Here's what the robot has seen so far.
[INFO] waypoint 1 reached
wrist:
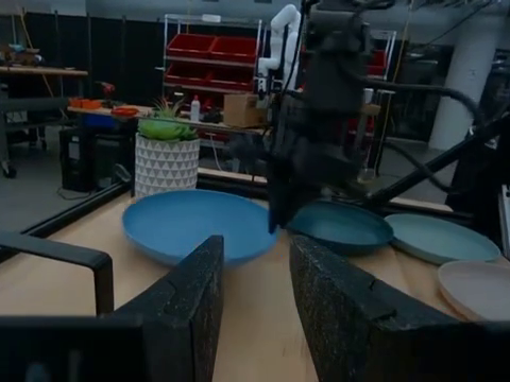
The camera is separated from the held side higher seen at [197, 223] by 1.6 ft.
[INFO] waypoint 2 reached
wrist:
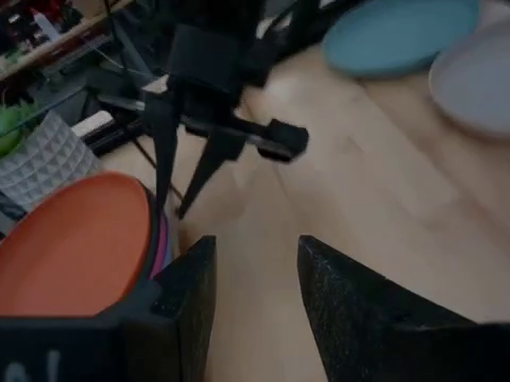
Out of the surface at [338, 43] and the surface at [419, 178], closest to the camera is the surface at [419, 178].
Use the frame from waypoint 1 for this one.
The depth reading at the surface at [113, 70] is 13.7 ft.
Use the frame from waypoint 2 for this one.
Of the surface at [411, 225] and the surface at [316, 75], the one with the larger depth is the surface at [316, 75].
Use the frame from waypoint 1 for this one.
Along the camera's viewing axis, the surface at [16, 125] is 11.2 ft out.
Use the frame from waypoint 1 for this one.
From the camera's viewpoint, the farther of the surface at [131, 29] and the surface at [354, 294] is the surface at [131, 29].
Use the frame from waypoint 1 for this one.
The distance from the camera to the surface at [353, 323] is 0.2 ft.
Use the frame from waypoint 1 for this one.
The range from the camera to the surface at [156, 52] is 13.7 ft.
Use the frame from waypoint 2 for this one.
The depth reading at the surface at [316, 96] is 1.5 ft.
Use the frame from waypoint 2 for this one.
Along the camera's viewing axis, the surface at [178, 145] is 1.7 ft out.
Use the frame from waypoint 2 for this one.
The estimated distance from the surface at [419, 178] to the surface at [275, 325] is 0.6 ft.
